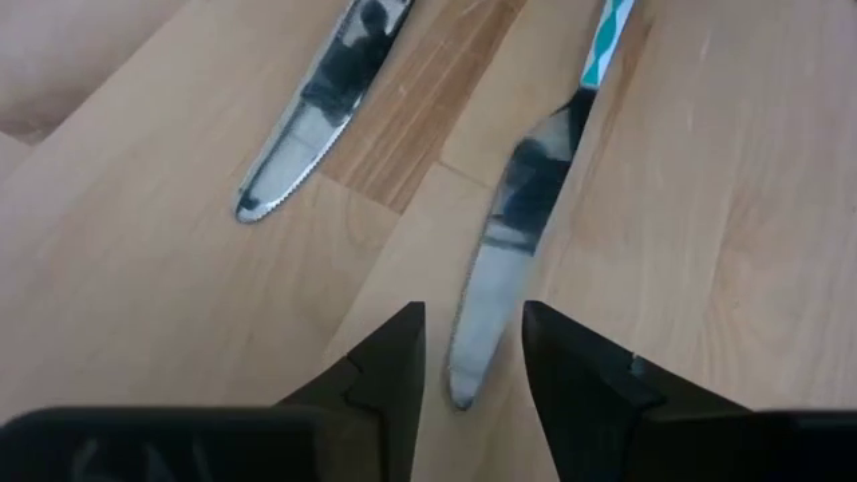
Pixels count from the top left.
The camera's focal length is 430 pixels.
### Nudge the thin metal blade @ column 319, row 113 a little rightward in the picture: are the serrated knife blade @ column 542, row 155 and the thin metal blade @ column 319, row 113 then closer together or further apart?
closer together

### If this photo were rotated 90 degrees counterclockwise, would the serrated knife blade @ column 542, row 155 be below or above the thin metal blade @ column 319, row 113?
above

